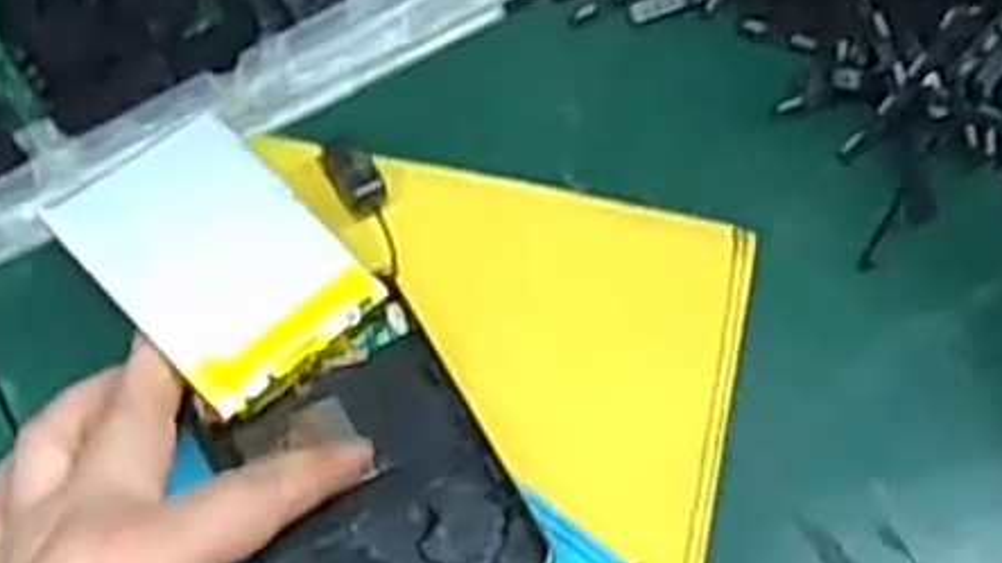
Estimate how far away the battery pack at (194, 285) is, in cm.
40.3
